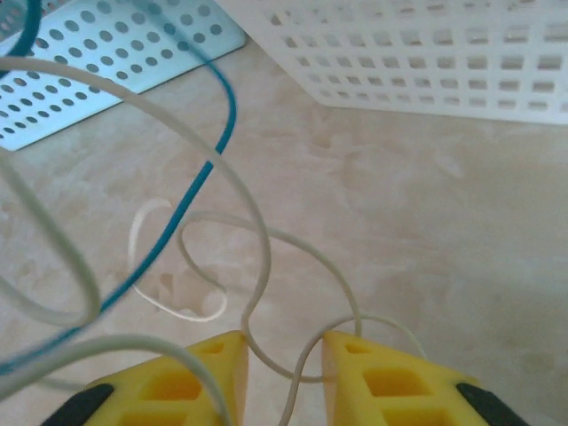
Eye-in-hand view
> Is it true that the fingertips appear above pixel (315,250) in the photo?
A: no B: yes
A
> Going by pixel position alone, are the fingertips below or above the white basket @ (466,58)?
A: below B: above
A
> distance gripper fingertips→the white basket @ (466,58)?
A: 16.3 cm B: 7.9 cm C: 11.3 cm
C
